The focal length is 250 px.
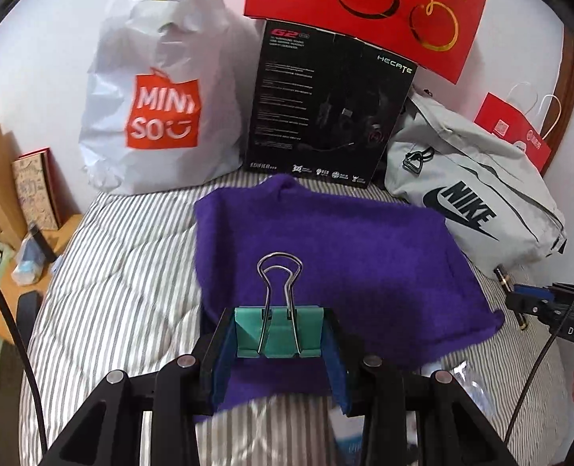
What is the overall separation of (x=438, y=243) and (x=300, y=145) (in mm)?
251

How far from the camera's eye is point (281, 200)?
28.9cm

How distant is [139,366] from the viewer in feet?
0.511

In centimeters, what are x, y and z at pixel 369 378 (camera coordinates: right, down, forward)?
(2.7, 4.5, 6.4)

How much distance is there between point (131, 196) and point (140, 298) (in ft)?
0.553

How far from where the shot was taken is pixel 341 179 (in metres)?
0.389

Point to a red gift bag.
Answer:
[366, 12]

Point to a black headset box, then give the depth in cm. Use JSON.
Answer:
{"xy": [322, 103], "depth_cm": 29.4}

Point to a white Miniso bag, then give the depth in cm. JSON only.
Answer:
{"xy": [159, 95], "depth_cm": 19.4}

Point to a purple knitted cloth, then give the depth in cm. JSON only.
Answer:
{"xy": [342, 250], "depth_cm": 28.3}

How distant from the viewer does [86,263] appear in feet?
0.683

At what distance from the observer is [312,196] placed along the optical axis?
0.973 ft

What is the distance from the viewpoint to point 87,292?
0.188 metres

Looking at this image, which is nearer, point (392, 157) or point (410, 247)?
point (410, 247)

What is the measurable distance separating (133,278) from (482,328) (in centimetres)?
39.8

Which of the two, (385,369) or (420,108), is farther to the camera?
(420,108)

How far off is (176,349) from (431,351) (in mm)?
250

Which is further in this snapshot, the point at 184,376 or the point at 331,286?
the point at 331,286

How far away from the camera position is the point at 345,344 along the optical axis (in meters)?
0.080

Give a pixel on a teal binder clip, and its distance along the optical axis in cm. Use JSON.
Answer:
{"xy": [277, 332], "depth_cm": 10.2}

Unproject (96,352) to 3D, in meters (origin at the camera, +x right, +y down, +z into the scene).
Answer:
(-0.173, 0.104, 0.150)

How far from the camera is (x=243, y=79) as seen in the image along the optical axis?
27.5 cm
